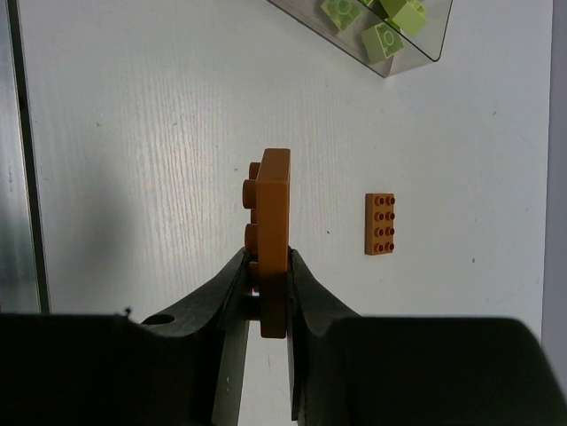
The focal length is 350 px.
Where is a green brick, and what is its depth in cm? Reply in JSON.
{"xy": [408, 13], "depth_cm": 32.0}
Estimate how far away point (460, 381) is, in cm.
3.1
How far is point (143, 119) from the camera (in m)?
0.24
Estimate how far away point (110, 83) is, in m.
0.23
